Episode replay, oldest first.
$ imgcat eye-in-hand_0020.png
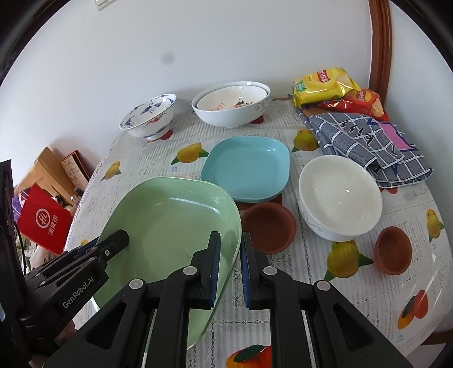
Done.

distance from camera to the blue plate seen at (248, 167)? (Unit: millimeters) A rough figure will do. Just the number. 306
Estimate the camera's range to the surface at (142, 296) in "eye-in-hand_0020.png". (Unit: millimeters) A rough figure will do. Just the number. 57
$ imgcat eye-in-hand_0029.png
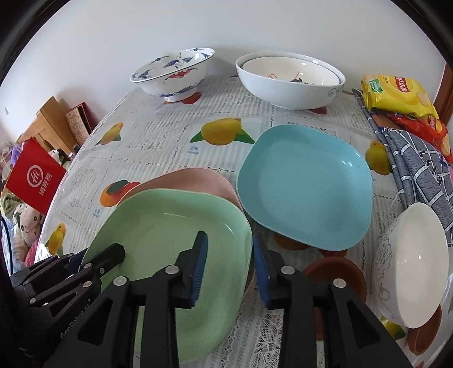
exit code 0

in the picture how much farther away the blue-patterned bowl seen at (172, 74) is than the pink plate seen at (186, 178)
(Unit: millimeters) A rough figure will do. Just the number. 43
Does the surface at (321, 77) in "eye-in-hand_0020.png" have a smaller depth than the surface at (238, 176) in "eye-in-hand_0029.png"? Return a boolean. False
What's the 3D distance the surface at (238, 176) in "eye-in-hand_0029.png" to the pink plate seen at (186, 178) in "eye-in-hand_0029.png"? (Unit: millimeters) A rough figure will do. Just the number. 57
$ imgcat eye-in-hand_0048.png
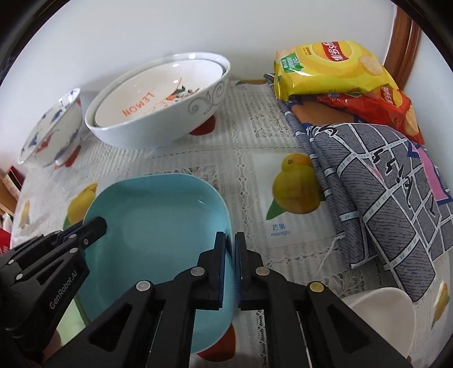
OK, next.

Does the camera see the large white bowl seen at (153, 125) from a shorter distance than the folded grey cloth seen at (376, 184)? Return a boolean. False
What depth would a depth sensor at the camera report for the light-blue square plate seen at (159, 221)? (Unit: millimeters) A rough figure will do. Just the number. 151
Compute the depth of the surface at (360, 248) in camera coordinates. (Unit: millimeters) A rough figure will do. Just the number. 107
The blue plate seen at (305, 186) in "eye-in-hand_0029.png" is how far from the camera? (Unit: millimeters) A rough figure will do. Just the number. 182
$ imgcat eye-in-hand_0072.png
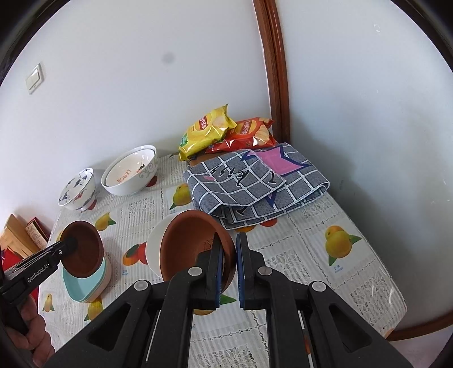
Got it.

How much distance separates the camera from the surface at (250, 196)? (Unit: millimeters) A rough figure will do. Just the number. 325
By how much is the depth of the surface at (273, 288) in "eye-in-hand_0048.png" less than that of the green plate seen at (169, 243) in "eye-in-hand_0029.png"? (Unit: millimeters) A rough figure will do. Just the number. 90
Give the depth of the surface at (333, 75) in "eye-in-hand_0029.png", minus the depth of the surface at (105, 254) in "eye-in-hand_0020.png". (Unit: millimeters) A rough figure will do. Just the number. 108
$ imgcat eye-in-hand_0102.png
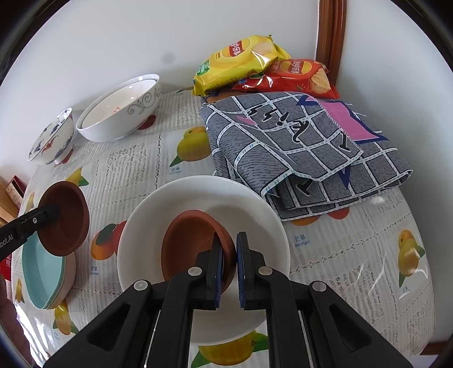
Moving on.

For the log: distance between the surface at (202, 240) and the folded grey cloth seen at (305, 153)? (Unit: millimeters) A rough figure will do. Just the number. 142
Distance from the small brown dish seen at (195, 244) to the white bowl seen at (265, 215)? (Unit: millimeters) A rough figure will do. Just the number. 57
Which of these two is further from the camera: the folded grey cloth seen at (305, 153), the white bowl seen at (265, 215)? folded grey cloth
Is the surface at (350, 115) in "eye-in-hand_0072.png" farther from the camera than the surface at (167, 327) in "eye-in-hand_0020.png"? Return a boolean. True
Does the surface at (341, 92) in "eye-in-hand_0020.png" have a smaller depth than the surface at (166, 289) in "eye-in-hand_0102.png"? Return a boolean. False
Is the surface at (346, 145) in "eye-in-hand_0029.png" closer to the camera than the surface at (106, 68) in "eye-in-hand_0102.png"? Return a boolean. True
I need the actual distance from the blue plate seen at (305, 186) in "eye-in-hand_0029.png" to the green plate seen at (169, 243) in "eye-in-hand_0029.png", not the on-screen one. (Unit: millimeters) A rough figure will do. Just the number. 155
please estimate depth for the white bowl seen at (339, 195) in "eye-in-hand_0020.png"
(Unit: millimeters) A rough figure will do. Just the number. 219
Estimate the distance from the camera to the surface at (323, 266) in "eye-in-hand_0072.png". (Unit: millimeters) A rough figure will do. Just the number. 232
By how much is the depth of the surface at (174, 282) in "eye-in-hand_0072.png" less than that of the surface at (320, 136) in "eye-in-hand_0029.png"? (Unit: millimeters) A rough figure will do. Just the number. 123
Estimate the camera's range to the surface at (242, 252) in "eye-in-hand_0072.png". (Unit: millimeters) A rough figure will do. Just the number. 90
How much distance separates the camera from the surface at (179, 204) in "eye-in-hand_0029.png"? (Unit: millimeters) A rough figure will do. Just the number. 162
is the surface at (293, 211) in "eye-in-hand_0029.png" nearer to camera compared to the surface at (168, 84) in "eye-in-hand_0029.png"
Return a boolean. True
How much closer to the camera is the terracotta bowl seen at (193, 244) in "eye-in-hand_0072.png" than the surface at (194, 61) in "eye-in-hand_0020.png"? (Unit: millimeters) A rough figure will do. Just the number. 255
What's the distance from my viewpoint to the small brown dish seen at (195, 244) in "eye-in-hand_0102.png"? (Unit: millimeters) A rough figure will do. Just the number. 128
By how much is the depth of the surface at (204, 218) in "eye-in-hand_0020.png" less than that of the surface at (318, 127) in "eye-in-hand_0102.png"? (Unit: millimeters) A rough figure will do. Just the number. 42
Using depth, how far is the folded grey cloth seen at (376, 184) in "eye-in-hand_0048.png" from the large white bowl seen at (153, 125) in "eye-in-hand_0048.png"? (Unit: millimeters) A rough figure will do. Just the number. 189
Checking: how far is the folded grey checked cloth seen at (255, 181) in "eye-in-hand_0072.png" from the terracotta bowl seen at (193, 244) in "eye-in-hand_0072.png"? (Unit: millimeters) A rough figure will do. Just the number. 242
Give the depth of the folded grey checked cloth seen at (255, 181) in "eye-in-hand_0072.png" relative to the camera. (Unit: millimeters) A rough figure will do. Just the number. 357
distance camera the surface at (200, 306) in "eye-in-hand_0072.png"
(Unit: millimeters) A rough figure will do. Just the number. 63
